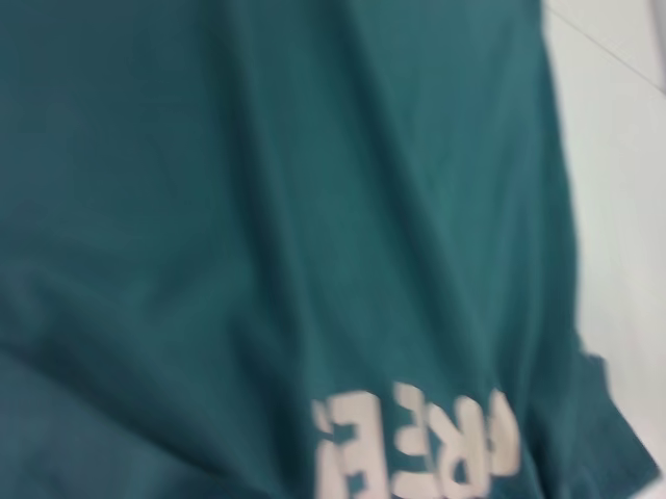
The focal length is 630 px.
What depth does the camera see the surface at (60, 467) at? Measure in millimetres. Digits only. 196
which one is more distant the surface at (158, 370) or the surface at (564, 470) surface at (564, 470)
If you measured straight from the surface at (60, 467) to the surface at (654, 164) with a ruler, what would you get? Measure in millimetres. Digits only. 684
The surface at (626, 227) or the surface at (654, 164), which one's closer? surface at (626, 227)
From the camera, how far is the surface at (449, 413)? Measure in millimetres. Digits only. 342
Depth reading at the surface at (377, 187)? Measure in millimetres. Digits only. 336
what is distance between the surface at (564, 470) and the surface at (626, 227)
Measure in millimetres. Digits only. 306
